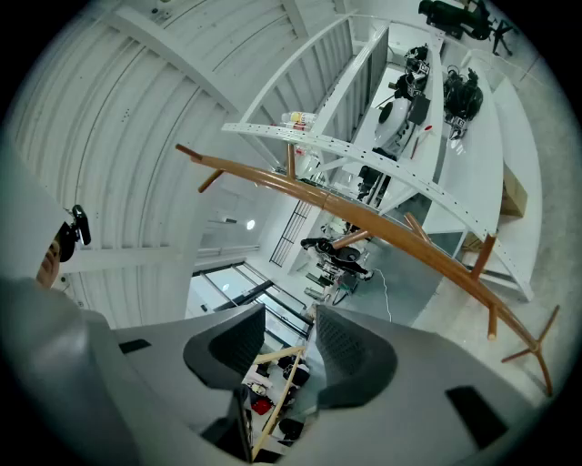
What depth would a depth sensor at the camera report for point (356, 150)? 15.7 in
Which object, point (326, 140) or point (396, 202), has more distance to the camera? Point (396, 202)
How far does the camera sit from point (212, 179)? 13.1 in
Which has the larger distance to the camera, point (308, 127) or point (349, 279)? Point (349, 279)
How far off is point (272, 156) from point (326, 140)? 23.1 in
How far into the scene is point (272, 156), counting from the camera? 35.8 in
